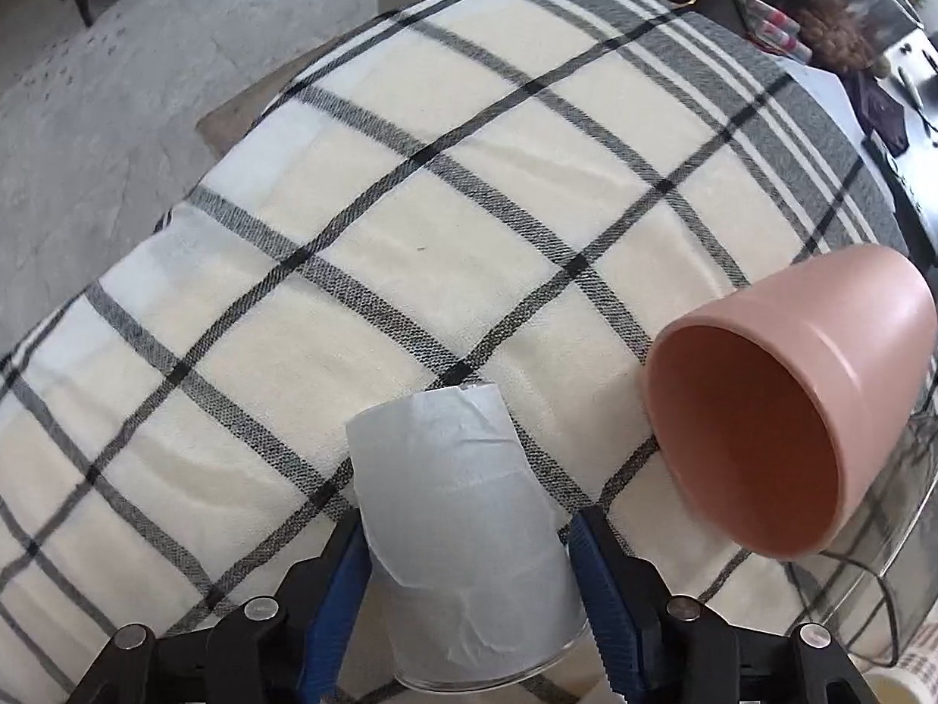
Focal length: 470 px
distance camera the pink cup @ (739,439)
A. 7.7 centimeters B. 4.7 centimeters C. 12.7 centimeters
C.

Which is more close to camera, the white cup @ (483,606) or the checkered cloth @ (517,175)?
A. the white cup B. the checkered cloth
A.

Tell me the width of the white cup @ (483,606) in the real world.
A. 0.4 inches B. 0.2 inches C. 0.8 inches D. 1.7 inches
D.

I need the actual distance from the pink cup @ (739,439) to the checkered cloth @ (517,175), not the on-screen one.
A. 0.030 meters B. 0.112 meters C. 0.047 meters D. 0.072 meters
B.

